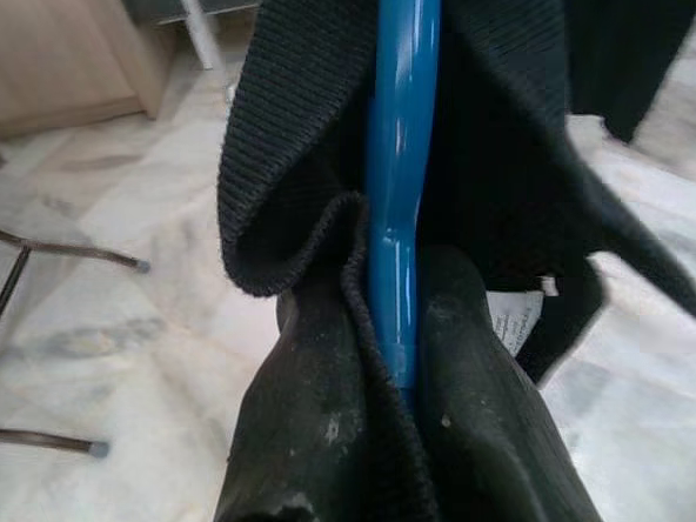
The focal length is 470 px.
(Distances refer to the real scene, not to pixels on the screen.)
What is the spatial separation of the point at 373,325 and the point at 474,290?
0.061 feet

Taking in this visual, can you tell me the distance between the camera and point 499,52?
0.08 m

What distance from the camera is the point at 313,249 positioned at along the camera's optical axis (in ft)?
0.26

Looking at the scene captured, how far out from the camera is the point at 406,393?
68 millimetres

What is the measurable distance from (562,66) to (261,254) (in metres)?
0.06

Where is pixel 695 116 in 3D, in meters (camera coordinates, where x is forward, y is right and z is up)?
(1.127, 0.816, 0.339)

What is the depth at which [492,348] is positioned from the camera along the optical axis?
0.07 meters

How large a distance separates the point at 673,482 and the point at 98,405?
940 mm

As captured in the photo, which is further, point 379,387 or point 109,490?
point 109,490

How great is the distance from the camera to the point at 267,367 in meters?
0.07

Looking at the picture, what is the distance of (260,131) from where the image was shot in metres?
0.07

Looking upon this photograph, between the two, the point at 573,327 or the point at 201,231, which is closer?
the point at 573,327

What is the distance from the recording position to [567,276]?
98 mm

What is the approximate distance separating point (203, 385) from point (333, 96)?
2.806 ft

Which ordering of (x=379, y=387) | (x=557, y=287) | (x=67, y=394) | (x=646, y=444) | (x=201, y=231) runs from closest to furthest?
(x=379, y=387) → (x=557, y=287) → (x=646, y=444) → (x=67, y=394) → (x=201, y=231)

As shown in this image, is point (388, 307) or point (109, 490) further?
point (109, 490)

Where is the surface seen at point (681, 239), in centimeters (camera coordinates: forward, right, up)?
(92.3, 64.2, 4.2)

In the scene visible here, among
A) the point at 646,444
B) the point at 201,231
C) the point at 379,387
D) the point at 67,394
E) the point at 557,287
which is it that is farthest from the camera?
the point at 201,231

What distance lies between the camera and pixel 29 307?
995 millimetres

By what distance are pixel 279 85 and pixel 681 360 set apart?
93.7 cm

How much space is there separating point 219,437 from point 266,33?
2.696 ft

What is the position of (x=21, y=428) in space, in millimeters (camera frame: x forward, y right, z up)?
(834, -585, -300)

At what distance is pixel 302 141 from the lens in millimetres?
74
